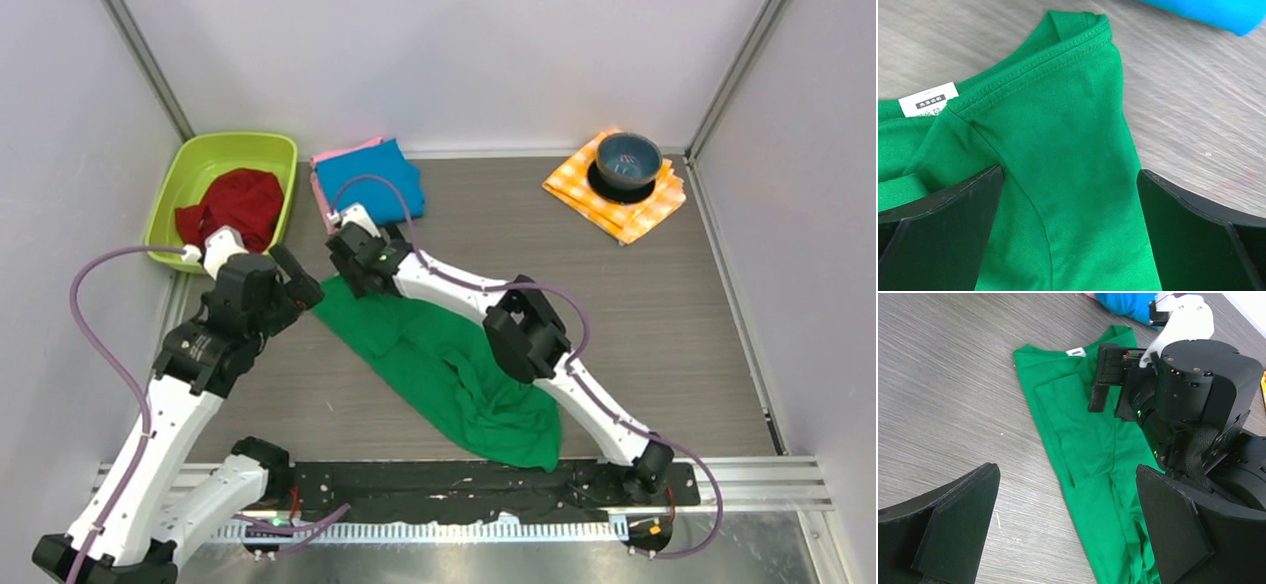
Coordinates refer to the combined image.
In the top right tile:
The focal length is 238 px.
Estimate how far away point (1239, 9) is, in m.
0.149
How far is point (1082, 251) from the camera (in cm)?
16.5
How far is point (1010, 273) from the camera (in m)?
0.153
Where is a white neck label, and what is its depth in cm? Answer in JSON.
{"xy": [929, 99], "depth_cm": 13.7}
